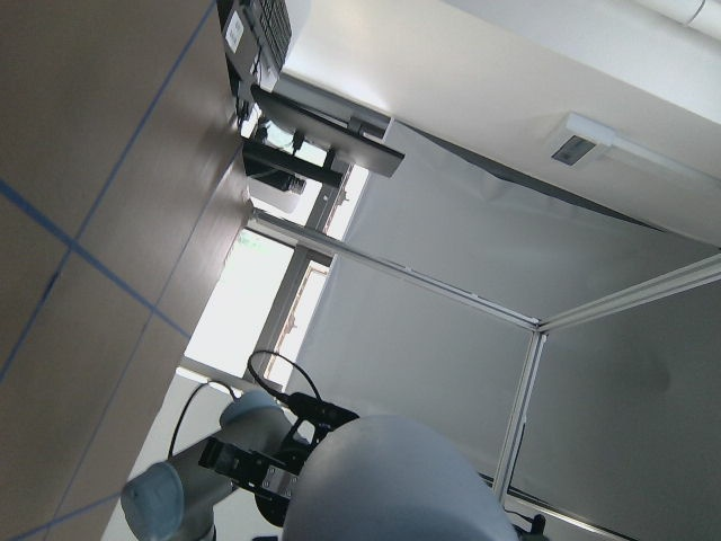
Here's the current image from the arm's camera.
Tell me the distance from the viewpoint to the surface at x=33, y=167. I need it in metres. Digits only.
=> 0.51
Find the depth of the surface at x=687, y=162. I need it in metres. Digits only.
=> 2.65
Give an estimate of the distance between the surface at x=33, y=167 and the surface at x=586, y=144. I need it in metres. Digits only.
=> 2.70
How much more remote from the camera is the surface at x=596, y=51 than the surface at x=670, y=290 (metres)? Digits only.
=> 1.12
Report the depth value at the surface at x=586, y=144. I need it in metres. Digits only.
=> 2.69
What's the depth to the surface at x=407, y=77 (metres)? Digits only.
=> 2.77
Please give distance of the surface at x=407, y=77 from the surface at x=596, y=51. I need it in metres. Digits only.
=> 0.93
